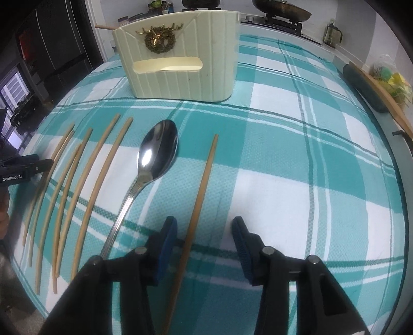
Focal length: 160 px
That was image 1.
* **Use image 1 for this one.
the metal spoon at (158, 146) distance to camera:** 13.9 centimetres
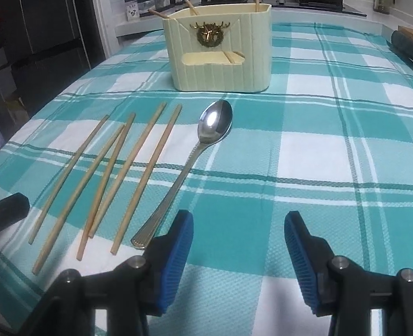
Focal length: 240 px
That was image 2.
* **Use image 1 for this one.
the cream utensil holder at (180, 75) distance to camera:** 16.5 centimetres
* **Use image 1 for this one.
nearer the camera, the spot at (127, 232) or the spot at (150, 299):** the spot at (150, 299)
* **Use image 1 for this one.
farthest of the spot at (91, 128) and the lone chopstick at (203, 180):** the spot at (91, 128)
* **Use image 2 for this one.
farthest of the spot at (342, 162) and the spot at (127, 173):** the spot at (127, 173)
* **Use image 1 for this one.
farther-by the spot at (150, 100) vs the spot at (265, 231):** 8.9 centimetres
